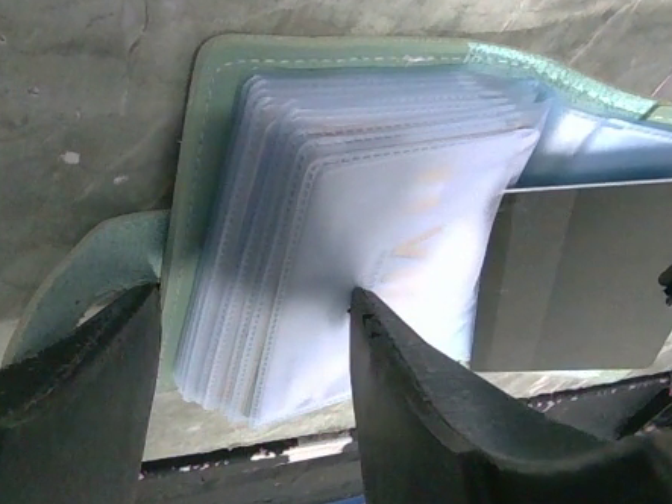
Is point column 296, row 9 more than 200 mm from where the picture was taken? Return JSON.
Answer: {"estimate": false}
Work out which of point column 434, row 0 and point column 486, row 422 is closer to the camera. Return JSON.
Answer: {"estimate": "point column 486, row 422"}
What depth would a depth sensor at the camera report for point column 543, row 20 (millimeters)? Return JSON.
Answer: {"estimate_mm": 144}
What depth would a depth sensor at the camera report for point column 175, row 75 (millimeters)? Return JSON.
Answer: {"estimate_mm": 111}
